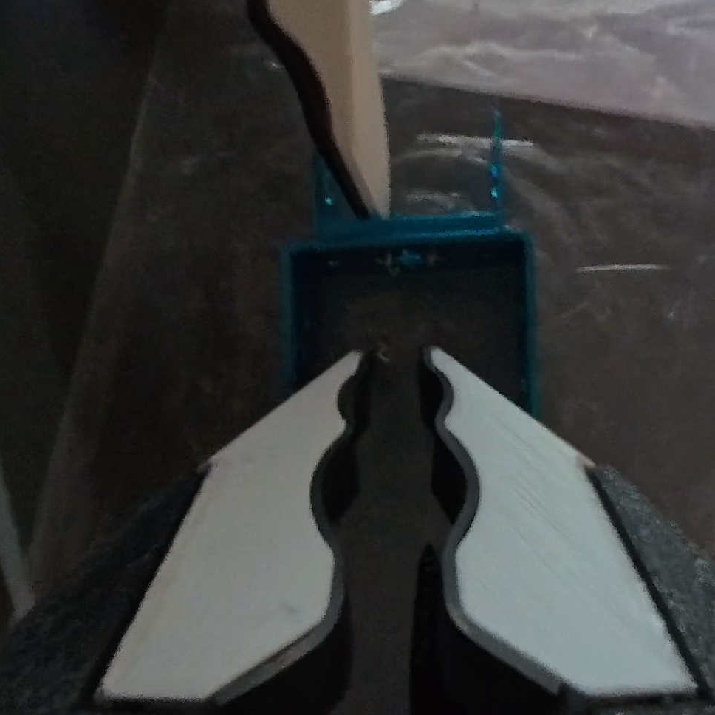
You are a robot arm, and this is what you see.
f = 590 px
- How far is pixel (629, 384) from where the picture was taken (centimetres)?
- roughly 15.0 centimetres
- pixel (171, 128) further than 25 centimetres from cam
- no
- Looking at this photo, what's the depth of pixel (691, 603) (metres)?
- roughly 0.067 metres
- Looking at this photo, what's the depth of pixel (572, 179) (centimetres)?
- roughly 15.7 centimetres
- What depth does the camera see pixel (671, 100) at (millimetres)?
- roughly 155 millimetres
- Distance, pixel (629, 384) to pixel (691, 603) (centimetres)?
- roughly 9.1 centimetres
